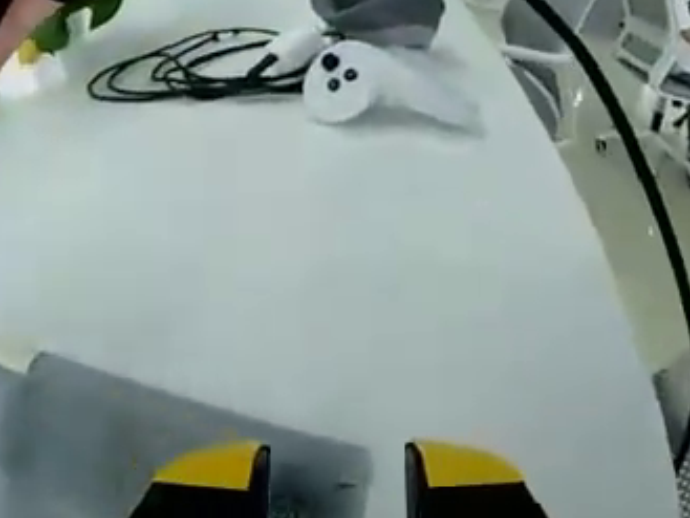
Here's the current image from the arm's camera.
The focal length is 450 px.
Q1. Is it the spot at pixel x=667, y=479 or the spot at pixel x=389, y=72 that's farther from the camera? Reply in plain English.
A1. The spot at pixel x=389, y=72 is farther.

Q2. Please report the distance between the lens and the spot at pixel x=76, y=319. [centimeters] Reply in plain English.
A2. I'd estimate 18.1 cm.

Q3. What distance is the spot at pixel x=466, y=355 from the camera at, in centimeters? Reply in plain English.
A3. I'd say 17.5 cm.

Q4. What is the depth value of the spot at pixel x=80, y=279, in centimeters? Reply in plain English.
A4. Estimated at 20.0 cm.

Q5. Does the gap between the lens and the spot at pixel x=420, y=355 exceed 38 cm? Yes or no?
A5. No.

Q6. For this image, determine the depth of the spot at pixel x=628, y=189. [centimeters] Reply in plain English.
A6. 180.6 cm.

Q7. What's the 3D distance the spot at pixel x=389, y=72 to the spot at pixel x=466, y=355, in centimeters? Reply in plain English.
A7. My estimate is 22.1 cm.

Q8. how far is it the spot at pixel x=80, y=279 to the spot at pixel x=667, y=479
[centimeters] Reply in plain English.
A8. Close to 28.2 cm.

